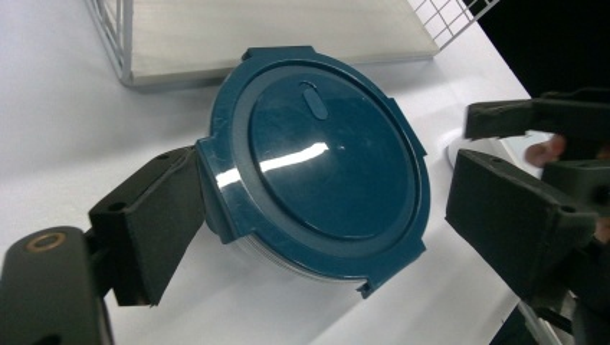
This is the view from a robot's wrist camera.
### How far is point (291, 71) from where the picture was taken? [centimetres] Just the number.
19.5

### How long would a straight line from point (393, 186) to point (84, 186) be? [centimetres] Just the number.
18.0

### Work out how much farther point (455, 125) lies from the camera than point (84, 186) does. [centimetres] Just the number.
22.0

### Please tell me whether point (462, 263) or point (111, 118) is farther from the camera.
point (462, 263)

### checking depth order, point (507, 299) or point (393, 186) nearer the camera?
point (393, 186)

### How far are point (507, 299) and point (462, 263) from each other? [centimetres] Just the number.
6.4

